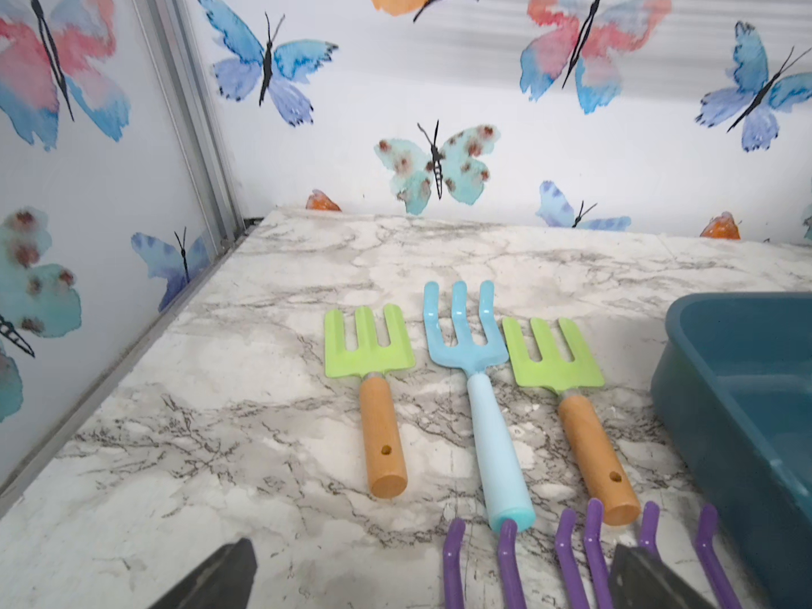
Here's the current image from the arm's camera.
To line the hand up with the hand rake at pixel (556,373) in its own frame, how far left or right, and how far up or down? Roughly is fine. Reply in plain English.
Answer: The in-plane displacement from the gripper axis to the hand rake at pixel (556,373) amounts to 10 cm right and 6 cm down.
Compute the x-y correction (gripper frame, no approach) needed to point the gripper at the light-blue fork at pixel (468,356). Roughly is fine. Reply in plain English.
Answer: Aligning the claw with the light-blue fork at pixel (468,356) in the gripper's own frame takes 3 cm right and 6 cm down.
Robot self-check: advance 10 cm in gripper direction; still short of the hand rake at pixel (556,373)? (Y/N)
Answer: Y
